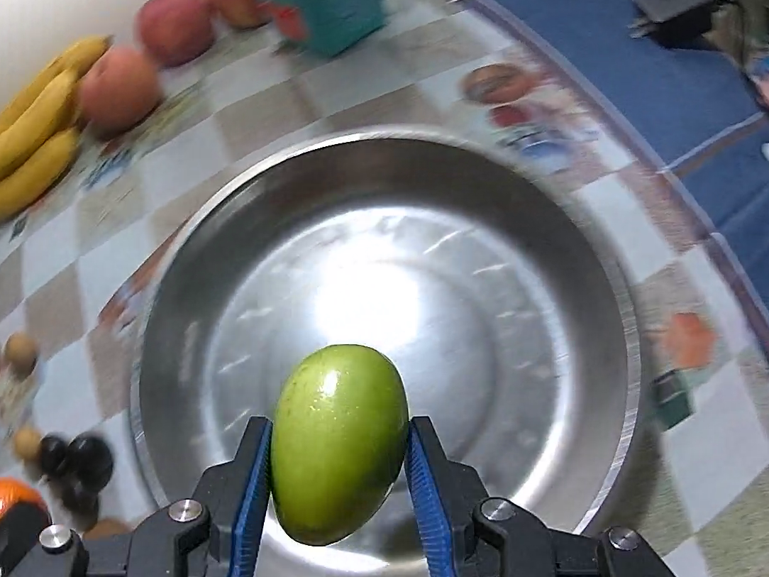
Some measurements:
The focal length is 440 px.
| line length the teal box near (330, 4) to the green fruit near (338, 443) | 28.2 cm |
| closest between the teal box and the green fruit near (338, 443) | the green fruit |
| required jaw opening for the green fruit near (338, 443) | 3.5 cm |
